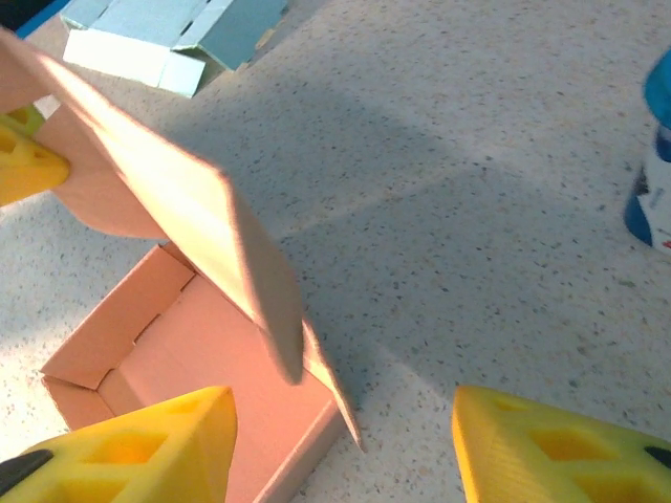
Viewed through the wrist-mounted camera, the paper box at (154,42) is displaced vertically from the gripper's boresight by 0.08 metres up.
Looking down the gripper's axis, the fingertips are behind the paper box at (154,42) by 0.39 metres.
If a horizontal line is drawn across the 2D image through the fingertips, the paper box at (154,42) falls above it.
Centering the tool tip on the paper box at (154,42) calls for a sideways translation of 0.18 metres left.
